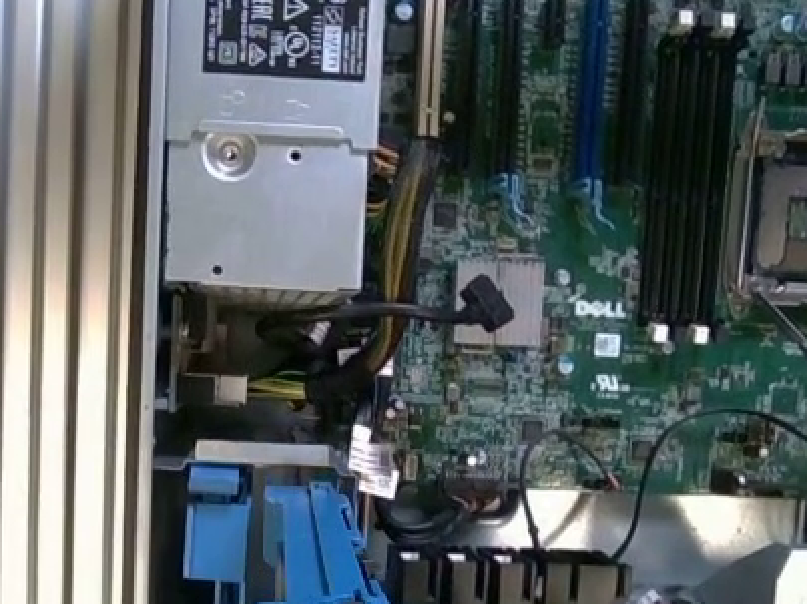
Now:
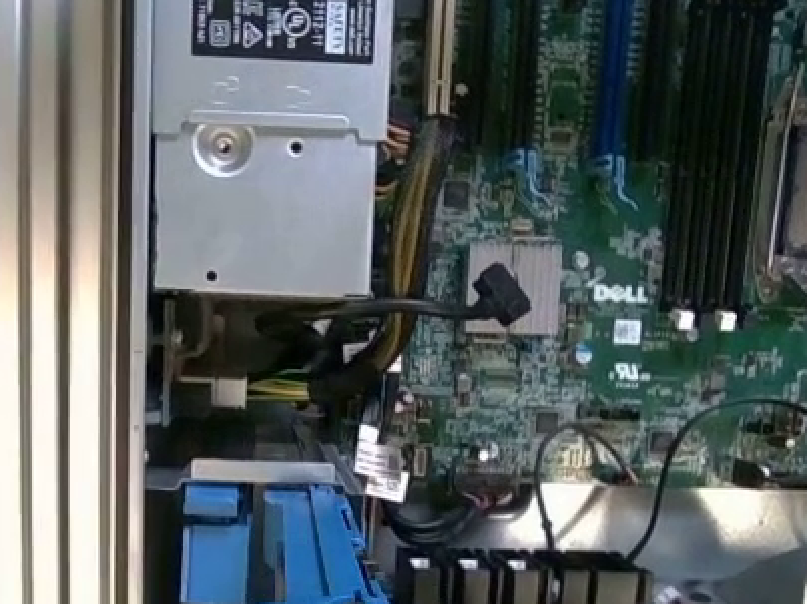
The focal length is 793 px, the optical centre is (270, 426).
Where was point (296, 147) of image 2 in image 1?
[295, 155]
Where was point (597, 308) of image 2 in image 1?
[578, 322]
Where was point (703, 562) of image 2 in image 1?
[684, 569]
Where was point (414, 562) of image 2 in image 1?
[405, 556]
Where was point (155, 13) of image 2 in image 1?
[170, 34]
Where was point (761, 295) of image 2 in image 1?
[733, 312]
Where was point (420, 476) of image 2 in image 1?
[411, 481]
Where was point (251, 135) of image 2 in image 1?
[255, 143]
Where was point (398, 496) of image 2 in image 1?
[389, 493]
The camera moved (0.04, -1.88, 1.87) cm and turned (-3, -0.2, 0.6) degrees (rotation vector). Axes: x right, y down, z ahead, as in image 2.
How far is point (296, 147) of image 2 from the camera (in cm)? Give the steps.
Same point in image 1: (295, 155)
Lens distortion: small
Without the rotation = (295, 155) rotated by (3, 0.2, -0.6) degrees = (295, 107)
Disparity in y = 107 − 147 = -40 px
Pixels from centre = 107 − 426 = -319 px
Depth = (focal length × move down − pixels from centre × move ahead) ÷ disparity = (793 × (-1.88) − (-319) × 1.87) ÷ (-40) = (-1490.84 − (-596.53)) ÷ (-40) = -894.31 ÷ (-40) = 22.4 cm
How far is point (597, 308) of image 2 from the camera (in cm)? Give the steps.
Same point in image 1: (578, 322)
Lens distortion: small
Without the rotation = (578, 322) rotated by (3, 0.2, -0.6) degrees = (582, 276)
Disparity in y = 276 − 308 = -32 px
Pixels from centre = 276 − 426 = -150 px
Depth = (focal length × move down − pixels from centre × move ahead) ÷ disparity = (793 × (-1.88) − (-150) × 1.87) ÷ (-32) = (-1490.84 − (-280.5)) ÷ (-32) = -1210.34 ÷ (-32) = 37.8 cm
